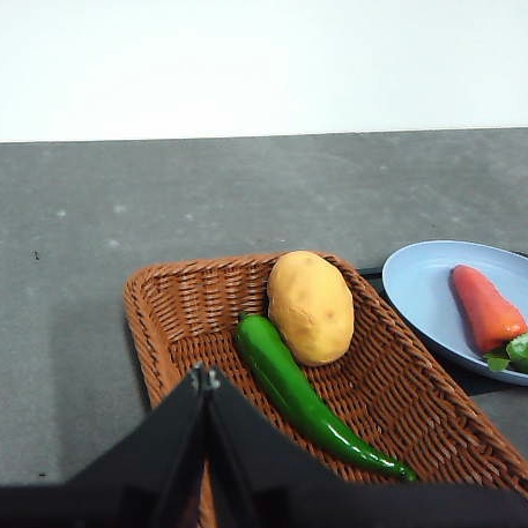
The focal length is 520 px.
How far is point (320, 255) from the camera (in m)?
0.441
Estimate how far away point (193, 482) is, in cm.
10.5
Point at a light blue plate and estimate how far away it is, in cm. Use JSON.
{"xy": [416, 276], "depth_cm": 53.7}
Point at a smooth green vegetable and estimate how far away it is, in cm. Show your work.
Position in the image: (264, 351)
Endpoints: (238, 327), (374, 470)
Size in pixels = sqrt((374 - 238)^2 + (470 - 327)^2) = 197 px
Physical size: about 13.5 cm
Depth = focal length * physical size / size in pixels = 520 * 13.5 / 197 = 35.6 cm
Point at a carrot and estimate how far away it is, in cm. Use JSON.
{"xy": [495, 320], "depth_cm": 45.3}
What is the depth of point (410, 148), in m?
0.830
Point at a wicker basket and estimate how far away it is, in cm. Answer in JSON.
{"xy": [387, 387], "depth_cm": 37.2}
